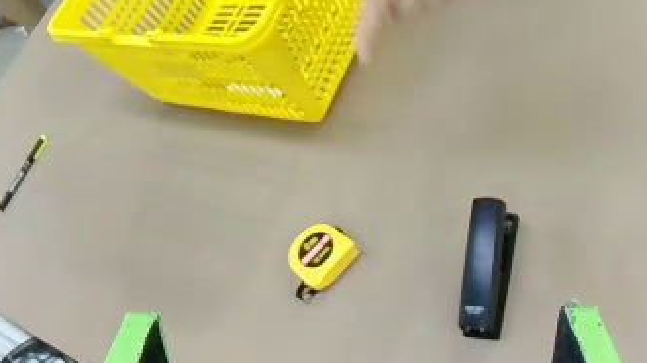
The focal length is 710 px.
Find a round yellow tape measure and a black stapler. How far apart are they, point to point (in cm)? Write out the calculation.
Round yellow tape measure: at (322, 252), depth ≈ 67.6 cm
Black stapler: at (493, 228), depth ≈ 58.6 cm
Gap across the image ≈ 15.2 cm
Depth gap = 67.6 − 58.6 = 9.0 cm
Distance = √(gap across the image² + depth gap²) = √(15.2² + 9.0²) = 17.7 cm
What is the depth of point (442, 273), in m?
0.637
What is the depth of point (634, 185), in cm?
60.8
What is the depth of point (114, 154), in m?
0.921
